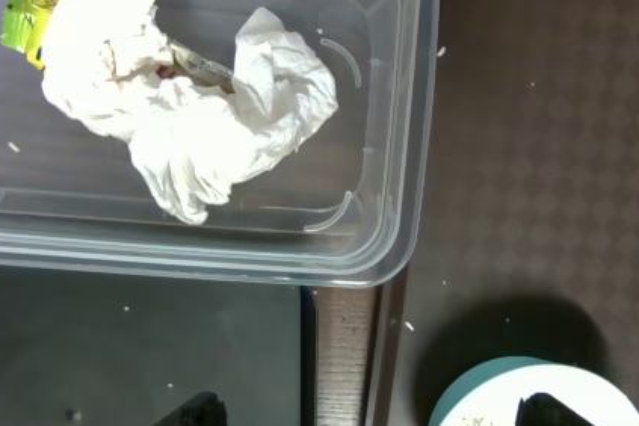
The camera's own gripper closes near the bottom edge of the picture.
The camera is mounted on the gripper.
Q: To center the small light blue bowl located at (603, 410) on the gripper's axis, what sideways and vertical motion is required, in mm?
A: right: 119 mm; down: 112 mm
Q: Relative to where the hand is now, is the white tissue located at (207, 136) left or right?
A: left
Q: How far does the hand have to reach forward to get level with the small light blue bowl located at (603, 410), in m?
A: 0.115 m
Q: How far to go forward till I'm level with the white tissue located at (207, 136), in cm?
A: 12.5 cm
